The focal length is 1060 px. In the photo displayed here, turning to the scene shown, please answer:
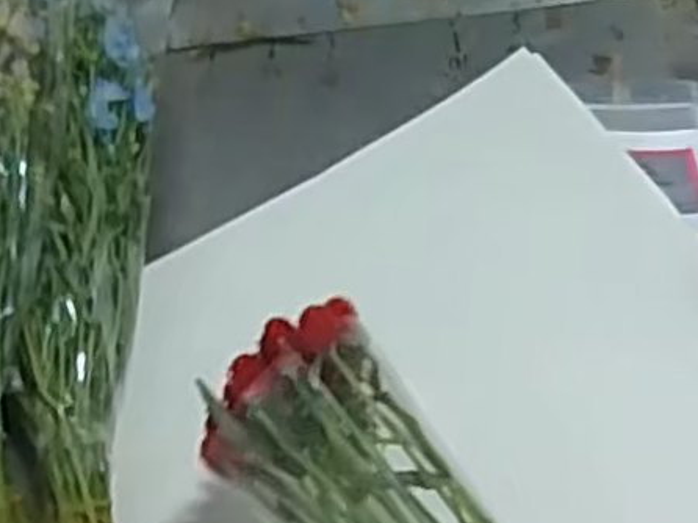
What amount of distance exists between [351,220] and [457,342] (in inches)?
4.28

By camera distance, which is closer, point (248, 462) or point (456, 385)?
point (248, 462)

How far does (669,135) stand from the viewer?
29.79 inches

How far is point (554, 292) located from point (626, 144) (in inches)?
5.26

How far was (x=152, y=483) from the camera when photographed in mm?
657

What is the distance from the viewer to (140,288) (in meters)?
0.733

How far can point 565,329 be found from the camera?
687mm

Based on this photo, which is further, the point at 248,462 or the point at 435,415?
the point at 435,415

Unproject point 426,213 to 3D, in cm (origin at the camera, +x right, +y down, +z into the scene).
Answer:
(5.3, -3.3, 71.4)

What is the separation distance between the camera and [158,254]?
2.484 feet

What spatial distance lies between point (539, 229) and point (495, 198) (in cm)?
3.7

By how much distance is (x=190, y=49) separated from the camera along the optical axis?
2.905 feet

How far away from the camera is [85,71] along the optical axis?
76.7cm

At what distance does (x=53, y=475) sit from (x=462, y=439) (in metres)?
0.246

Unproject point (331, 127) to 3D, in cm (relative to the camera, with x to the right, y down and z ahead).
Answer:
(-1.3, -10.4, 81.5)

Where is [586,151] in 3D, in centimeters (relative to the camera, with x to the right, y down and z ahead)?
(16.5, -7.7, 72.3)

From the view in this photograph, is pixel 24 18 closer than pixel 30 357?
No

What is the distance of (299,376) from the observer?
0.529 meters

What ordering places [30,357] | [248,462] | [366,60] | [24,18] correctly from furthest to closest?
[366,60], [24,18], [30,357], [248,462]

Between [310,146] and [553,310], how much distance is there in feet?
0.768

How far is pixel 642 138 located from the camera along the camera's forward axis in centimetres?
75.8

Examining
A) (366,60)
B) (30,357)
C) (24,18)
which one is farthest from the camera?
(366,60)

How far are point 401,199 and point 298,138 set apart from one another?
0.135 metres
